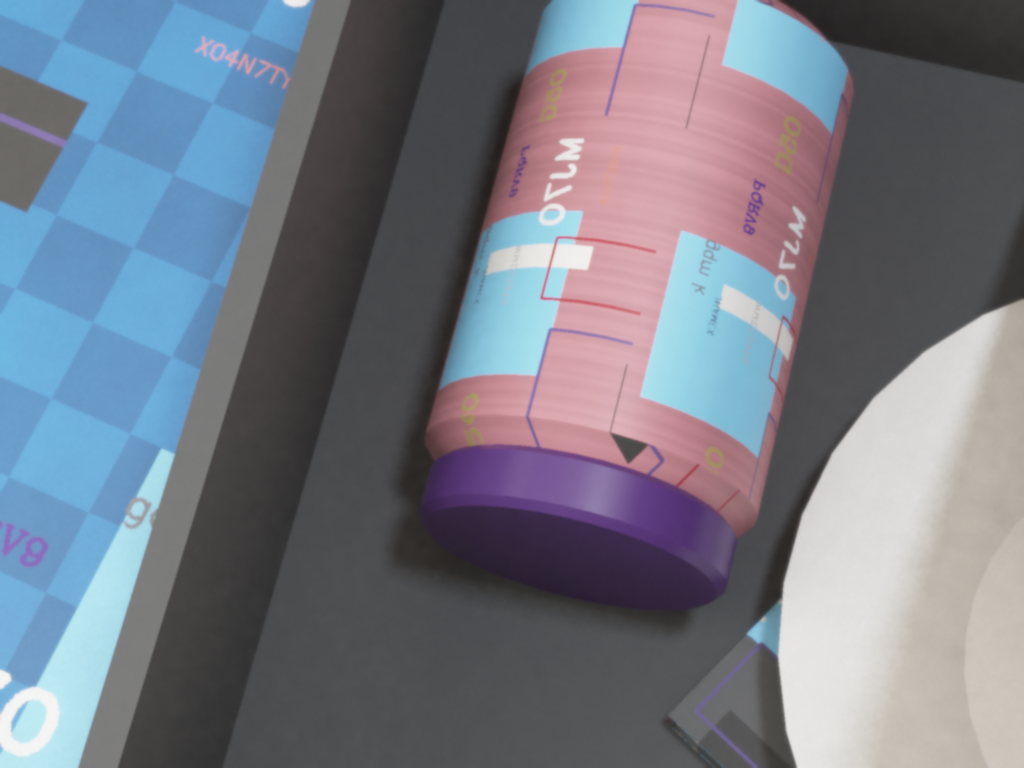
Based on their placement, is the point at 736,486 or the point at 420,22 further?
the point at 420,22

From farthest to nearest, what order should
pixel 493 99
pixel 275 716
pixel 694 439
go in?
pixel 493 99 → pixel 275 716 → pixel 694 439

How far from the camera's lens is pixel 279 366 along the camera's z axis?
0.563 meters

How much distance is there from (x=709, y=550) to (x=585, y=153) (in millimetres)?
96

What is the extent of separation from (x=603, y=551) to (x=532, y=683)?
0.198ft

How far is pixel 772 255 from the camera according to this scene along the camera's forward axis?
57.9 cm

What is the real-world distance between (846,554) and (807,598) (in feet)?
0.050

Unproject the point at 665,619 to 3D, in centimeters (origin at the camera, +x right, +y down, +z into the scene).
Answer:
(3.8, 5.9, 62.0)

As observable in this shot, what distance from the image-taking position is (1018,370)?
0.619 metres

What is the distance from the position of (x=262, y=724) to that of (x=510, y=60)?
191mm

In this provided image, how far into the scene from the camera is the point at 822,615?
0.591 meters

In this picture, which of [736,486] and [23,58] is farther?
[23,58]

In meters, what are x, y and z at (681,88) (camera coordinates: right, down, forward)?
(0.039, -0.069, 0.579)

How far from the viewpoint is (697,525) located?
1.836 feet

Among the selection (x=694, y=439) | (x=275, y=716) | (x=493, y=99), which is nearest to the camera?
(x=694, y=439)

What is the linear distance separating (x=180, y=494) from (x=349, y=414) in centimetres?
13.2

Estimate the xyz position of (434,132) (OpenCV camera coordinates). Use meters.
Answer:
(-0.021, -0.067, 0.664)

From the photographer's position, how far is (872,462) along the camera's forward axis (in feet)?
1.994

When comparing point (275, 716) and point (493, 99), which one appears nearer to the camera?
point (275, 716)

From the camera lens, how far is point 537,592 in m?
0.622

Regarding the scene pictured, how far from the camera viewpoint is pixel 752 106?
1.907 feet

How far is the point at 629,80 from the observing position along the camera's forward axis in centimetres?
58.1

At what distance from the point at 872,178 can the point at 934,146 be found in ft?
0.063
